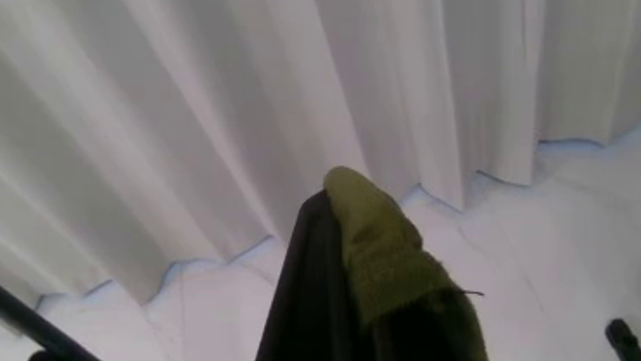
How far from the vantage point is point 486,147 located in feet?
4.306

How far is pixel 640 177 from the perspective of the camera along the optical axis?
1.322 metres

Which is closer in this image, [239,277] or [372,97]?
[372,97]

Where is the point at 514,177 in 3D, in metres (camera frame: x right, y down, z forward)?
(0.463, -0.005, 1.359)

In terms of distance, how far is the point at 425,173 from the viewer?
1.361 meters

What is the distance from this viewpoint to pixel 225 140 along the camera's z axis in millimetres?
1128

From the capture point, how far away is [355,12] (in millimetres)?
1010

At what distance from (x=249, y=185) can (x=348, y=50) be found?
36.3cm

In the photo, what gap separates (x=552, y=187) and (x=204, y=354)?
3.017ft

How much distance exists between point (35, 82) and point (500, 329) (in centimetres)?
103.6

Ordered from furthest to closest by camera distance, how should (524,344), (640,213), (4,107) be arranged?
(640,213)
(524,344)
(4,107)

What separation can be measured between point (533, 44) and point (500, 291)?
0.518 metres

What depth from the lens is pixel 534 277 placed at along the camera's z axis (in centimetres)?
122.7

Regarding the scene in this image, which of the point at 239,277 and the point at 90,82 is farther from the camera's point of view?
the point at 239,277

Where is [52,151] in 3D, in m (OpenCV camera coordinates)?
(-0.532, -0.058, 1.092)

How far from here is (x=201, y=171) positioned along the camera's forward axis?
1.220 m

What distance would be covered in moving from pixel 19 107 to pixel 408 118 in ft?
2.550

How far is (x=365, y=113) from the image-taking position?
3.853ft

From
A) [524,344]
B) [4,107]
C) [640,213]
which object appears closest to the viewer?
[4,107]

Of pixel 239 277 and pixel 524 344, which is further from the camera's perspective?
pixel 239 277

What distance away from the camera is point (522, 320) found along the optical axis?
117.4cm

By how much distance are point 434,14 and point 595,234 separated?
63.3 cm

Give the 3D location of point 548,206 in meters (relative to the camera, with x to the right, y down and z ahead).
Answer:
(0.535, 0.064, 1.330)
